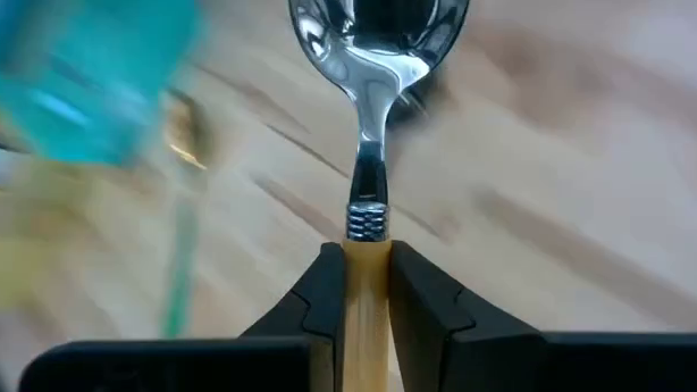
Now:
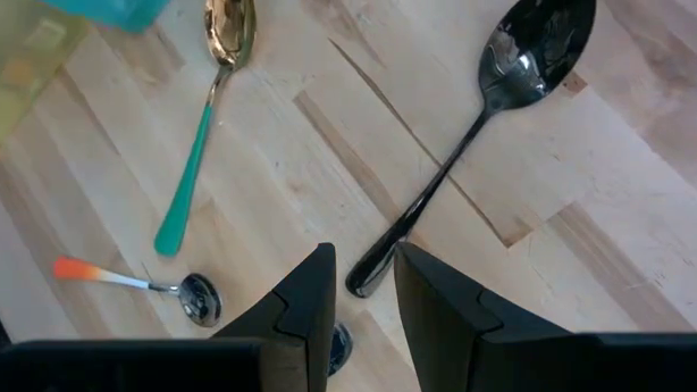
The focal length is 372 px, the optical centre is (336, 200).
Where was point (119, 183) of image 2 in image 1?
[124, 286]
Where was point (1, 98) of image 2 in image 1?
[26, 243]
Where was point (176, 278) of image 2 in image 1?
hidden
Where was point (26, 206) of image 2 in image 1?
[52, 331]
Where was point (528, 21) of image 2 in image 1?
hidden
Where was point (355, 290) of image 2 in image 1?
hidden
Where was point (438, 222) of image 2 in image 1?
hidden
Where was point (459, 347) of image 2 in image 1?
on the gripper
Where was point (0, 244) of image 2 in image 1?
hidden
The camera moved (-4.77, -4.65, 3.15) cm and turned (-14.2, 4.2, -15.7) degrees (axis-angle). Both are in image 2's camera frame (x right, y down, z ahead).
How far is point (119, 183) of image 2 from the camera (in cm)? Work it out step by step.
In image 1: (124, 286)
Lens distortion: small
With the camera's turn undone = (124, 286) rotated by (14.2, -4.2, 15.7) degrees = (85, 129)
Disparity in y = 129 - 183 = -54 px
Pixels from centre = 129 - 200 = -71 px
Depth = (focal length * move down - pixels from centre * move ahead) / disparity = (372 * (-4.65) - (-71) * 3.15) / (-54) = (-1729.8 - (-223.65)) / (-54) = -1506.15 / (-54) = 27.9 cm
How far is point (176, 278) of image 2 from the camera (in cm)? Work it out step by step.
In image 1: hidden, so can't triangulate
Depth ≈ 26.8 cm
